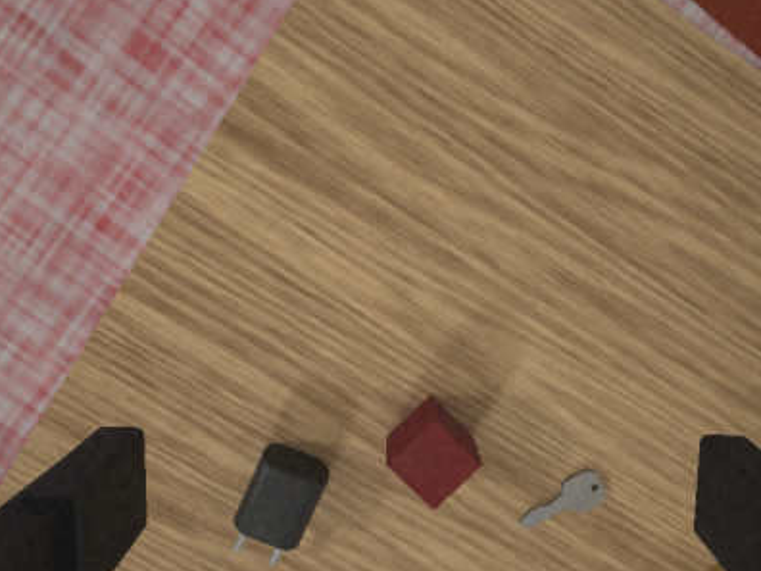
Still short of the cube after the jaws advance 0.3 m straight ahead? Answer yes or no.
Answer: No.
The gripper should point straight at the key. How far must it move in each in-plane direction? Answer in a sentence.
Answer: The end effector points straight at the key after shifting 0.083 m to the right and 0.118 m down.
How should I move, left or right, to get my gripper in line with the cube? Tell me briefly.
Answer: The cube lies to the gripper's right.
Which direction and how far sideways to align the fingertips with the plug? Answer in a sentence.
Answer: The left/right displacement of the plug relative to the tool tip is 0.060 m to the left.
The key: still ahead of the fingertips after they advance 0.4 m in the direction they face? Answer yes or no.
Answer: No.
